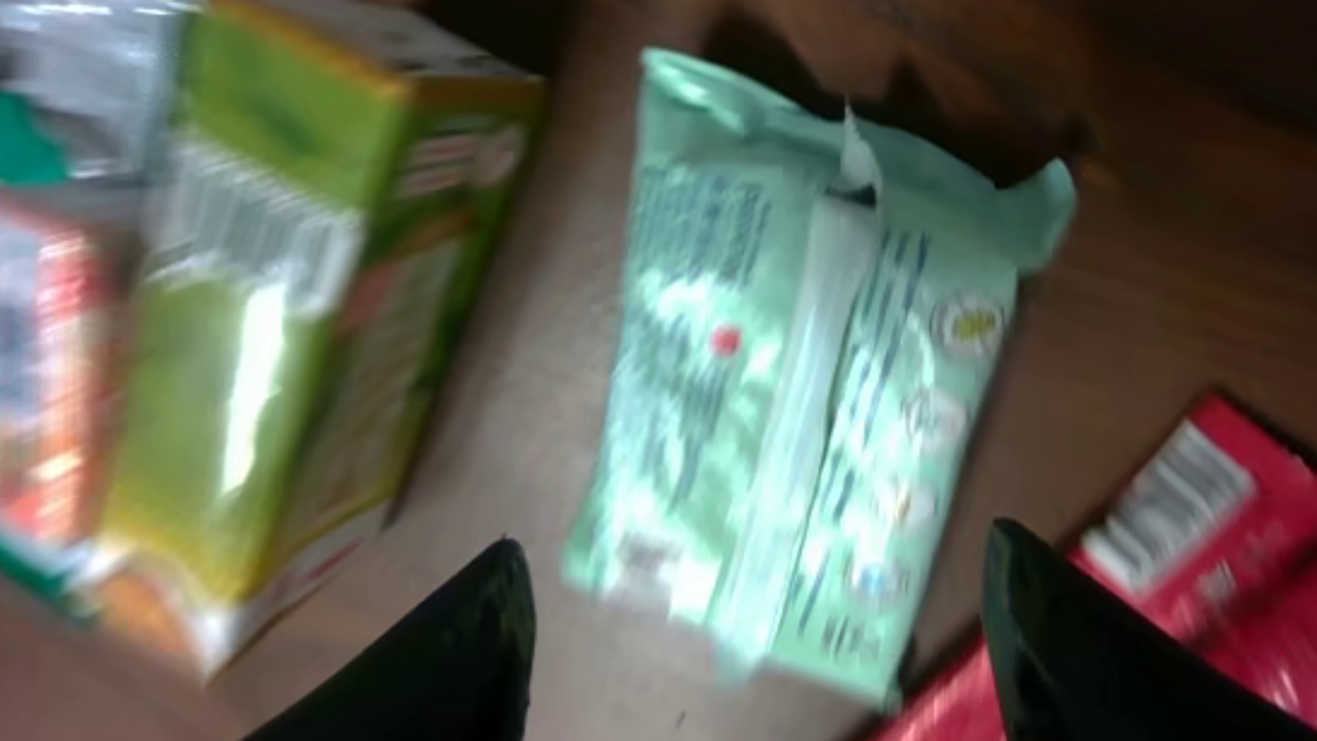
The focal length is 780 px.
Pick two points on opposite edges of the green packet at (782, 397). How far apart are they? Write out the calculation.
Physical size ≈ 11.0 cm
Edge pixels: (714, 637), (861, 121)
Apparent size = √((861 − 714)² + (637 − 121)²) = 537 px
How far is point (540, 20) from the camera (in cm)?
16.4
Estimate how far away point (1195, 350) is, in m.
0.151
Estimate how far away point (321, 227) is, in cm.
12.3
